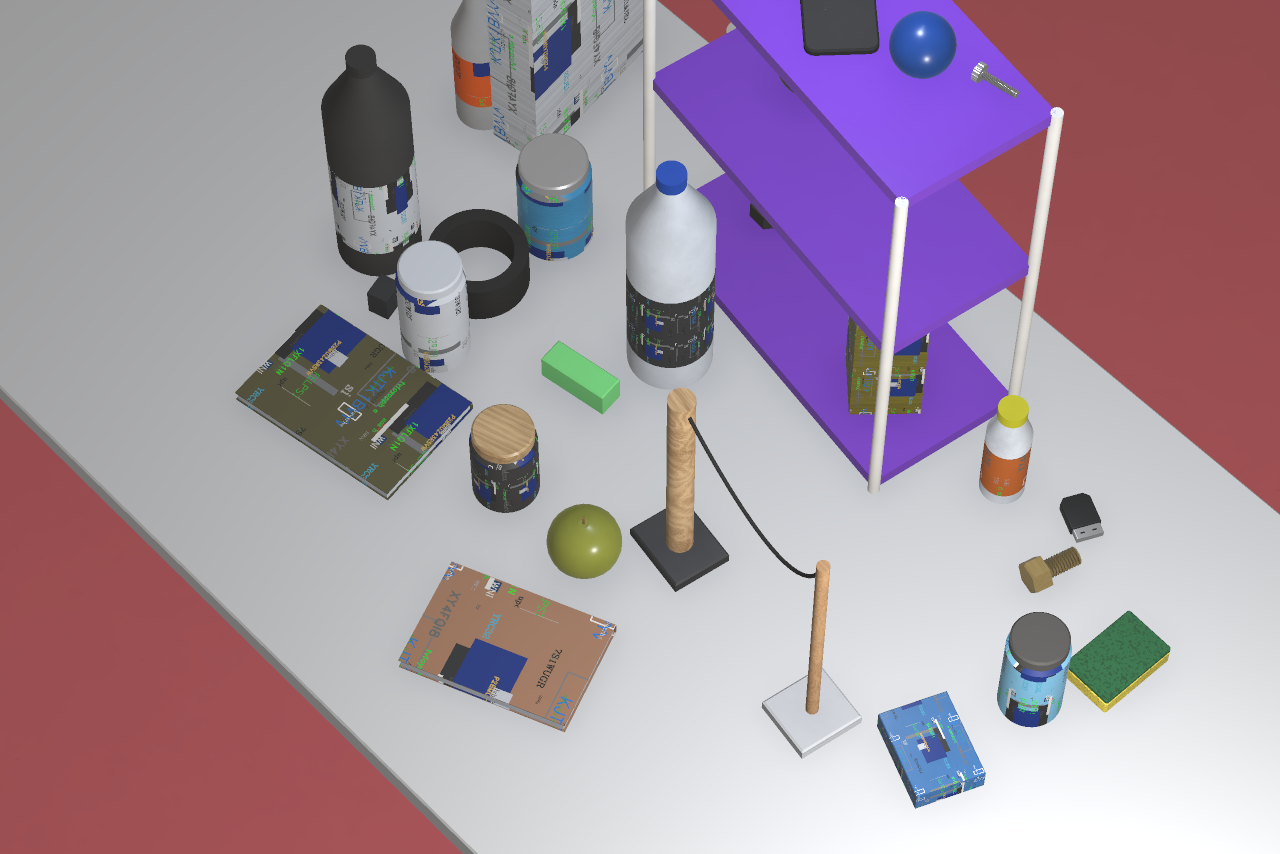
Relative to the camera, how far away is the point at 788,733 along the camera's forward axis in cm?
357.4

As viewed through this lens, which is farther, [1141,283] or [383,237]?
[1141,283]

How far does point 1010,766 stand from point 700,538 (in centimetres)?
38.2

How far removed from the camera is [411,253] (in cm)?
371.2

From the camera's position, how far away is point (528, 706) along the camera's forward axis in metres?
3.591

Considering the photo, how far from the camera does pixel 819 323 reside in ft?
12.547

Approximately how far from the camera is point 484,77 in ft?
12.789

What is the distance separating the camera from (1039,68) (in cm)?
495.3

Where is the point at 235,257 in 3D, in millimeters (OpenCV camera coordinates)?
(-419, -176, 3888)

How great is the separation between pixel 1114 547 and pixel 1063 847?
0.334 metres

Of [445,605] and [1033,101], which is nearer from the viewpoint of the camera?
[1033,101]

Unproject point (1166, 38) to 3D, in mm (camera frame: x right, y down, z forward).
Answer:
(699, -516, 4980)

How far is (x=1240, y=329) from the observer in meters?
4.731

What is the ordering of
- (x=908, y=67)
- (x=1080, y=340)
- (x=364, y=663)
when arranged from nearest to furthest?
(x=908, y=67) → (x=364, y=663) → (x=1080, y=340)

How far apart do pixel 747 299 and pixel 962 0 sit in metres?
1.295

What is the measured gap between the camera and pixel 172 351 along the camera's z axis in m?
3.825

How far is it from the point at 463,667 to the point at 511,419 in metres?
0.247
